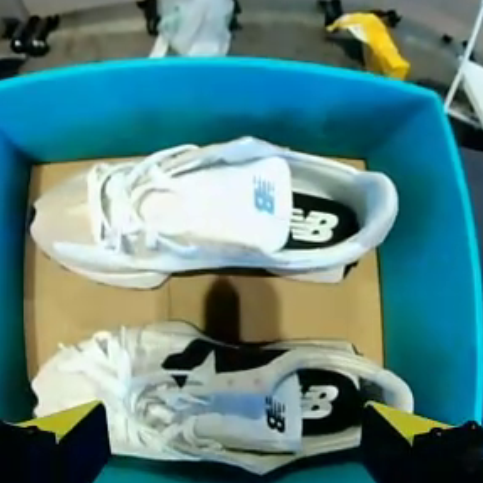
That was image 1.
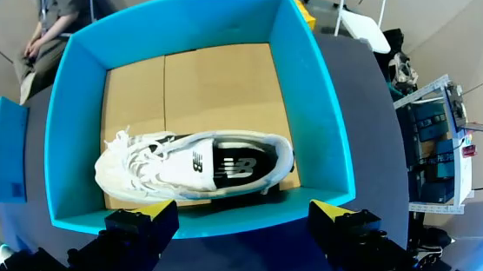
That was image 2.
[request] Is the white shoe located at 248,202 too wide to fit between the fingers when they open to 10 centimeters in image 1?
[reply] No.
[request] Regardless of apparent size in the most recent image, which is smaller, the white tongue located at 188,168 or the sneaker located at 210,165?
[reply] The white tongue.
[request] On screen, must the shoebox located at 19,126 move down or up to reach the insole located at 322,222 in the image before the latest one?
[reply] Down.
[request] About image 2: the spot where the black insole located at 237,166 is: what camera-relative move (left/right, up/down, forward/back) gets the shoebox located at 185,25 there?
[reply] Right 8.8 centimeters, then down 22.5 centimeters, then back 0.7 centimeters.
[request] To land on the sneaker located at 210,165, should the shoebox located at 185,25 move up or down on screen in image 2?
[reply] Down.
